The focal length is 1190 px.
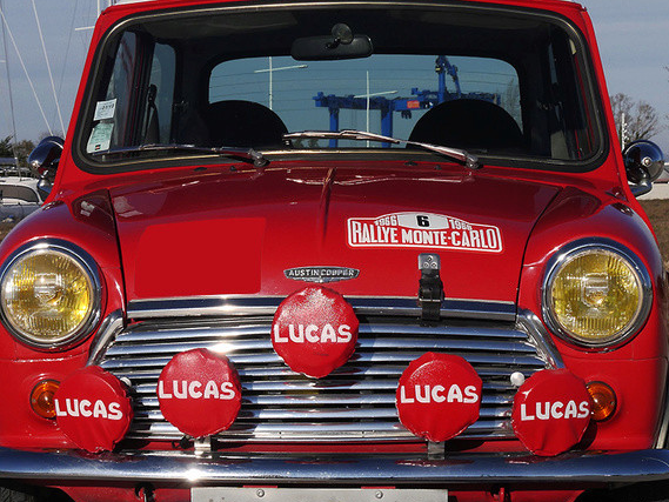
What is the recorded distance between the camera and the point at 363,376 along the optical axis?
9.80 ft

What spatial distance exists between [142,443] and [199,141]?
160cm

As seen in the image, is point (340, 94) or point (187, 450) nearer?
point (187, 450)

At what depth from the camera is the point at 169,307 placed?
9.95 ft

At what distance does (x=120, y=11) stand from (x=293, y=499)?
234cm

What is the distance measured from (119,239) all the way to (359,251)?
2.15 ft

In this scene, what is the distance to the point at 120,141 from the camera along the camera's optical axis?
4.40m

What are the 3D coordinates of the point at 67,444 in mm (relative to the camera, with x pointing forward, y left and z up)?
(3107, 702, -510)

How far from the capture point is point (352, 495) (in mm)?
2871

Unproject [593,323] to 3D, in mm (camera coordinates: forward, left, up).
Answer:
(3074, -668, -188)

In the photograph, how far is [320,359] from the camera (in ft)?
9.50

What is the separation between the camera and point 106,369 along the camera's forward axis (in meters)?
3.03

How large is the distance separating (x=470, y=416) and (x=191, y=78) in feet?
7.37

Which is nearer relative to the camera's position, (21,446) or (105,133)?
(21,446)

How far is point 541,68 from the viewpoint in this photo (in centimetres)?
452

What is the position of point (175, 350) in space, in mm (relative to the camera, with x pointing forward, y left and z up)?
(3001, 402, -253)

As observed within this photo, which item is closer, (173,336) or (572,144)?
(173,336)

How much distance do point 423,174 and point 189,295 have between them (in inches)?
42.2

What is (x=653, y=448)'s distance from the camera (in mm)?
3126

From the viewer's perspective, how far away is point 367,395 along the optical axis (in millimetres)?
2987

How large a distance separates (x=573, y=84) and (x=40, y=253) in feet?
7.08
